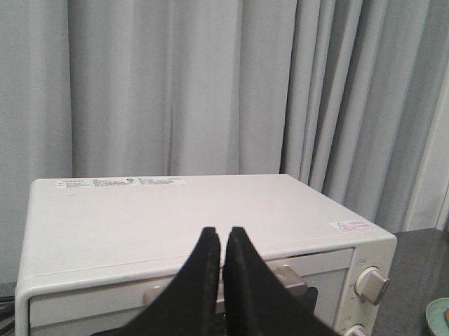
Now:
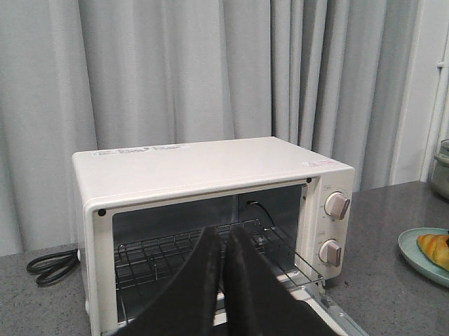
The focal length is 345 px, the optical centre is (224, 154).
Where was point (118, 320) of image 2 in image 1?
out of view
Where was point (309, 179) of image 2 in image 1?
[341, 250]
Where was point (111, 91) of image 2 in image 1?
[96, 100]
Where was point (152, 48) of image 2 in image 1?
[152, 54]
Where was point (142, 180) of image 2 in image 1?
[114, 240]
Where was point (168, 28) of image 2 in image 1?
[174, 31]
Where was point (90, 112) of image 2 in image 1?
[66, 124]
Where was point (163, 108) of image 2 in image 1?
[158, 126]
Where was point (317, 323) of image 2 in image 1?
on the gripper
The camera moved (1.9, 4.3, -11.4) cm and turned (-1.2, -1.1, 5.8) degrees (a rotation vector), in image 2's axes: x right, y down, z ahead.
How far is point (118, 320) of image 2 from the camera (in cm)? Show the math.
In image 1: out of view, so can't triangulate
Depth by eye: about 39.4 cm
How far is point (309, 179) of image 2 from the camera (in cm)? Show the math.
In image 1: (341, 250)
Lens distortion: small
Without the rotation = (341, 250) rotated by (1.2, 1.1, -5.8) degrees = (357, 230)
Shift in y = 230 - 179 = 51 px
Pixels from centre = 230 - 154 = 76 px
Depth = (focal length * move down - pixels from centre * move ahead) / shift = (345 * 4.3 - 76 * (-11.4)) / 51 = (1483.5 - (-866.4)) / 51 = 2349.9 / 51 = 46.1 cm
